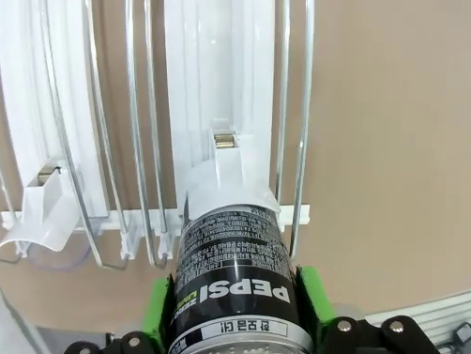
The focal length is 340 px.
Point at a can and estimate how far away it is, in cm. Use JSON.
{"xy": [241, 346], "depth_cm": 10.2}
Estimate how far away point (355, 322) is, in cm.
10.2
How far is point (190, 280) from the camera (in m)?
0.129
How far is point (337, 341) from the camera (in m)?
0.093
